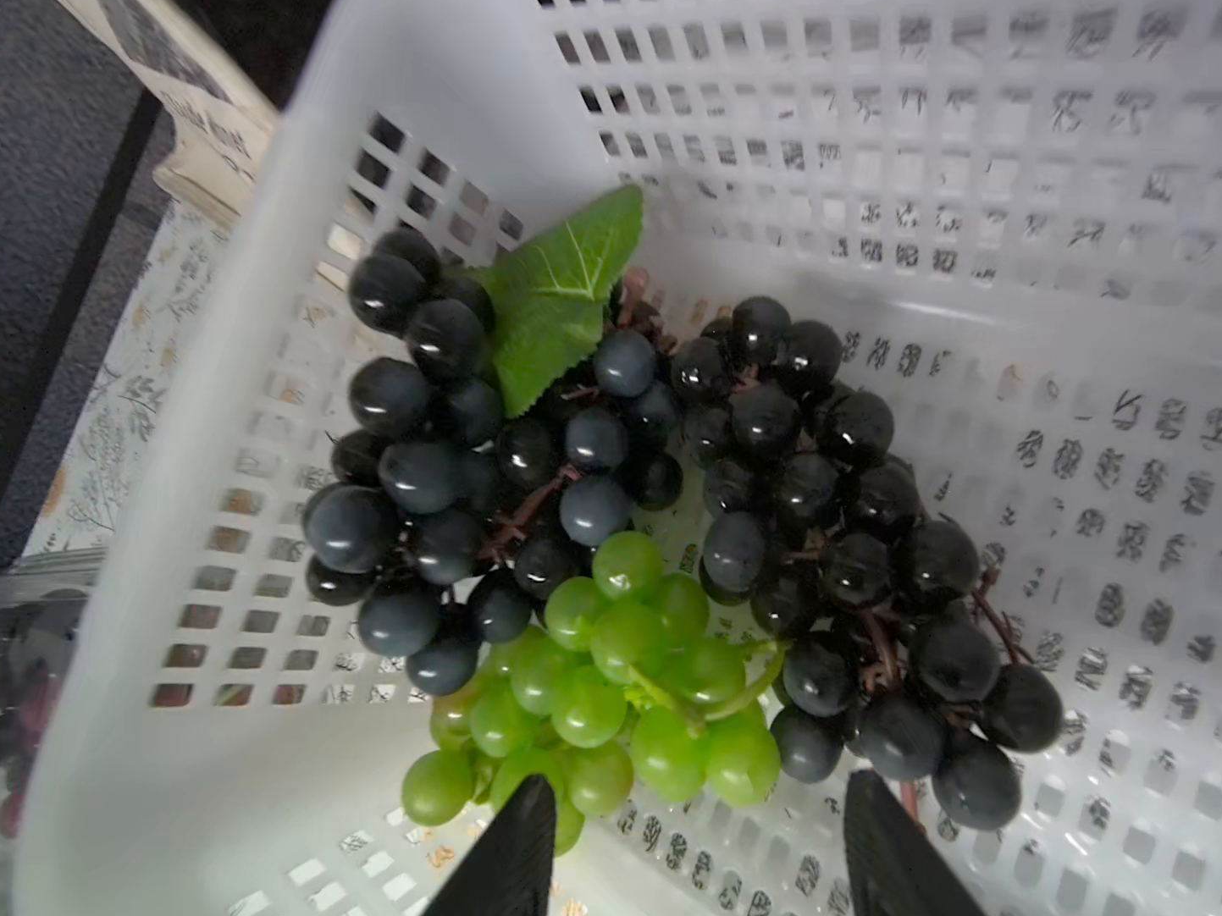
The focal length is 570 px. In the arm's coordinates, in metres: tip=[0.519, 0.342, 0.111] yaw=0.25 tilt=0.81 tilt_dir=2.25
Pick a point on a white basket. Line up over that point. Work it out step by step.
White basket: pixel (1155, 372)
Spot straight below the gripper: (760, 763)
Error right in the picture ≈ 0.097 m
Error up in the picture ≈ 0.090 m
Picture right, in the arm's axes = (cos(yaw), sin(yaw)) = (cos(0.25), sin(0.25)) = (0.969, 0.247)
Picture up, in the arm's axes = (-sin(yaw), cos(yaw)) = (-0.247, 0.969)
Move = error right × picture right + error up × picture up = 0.097 × (0.969, 0.247) + 0.090 × (-0.247, 0.969) = (0.072, 0.111) m
Goal = tip + move = (0.519, 0.342) + (0.072, 0.111) = (0.591, 0.453) m
Length of the move = √(0.072² + 0.111²) = 0.132 m
Lined up already (within 0.02 m)? 0.132 ≥ 0.02, so no
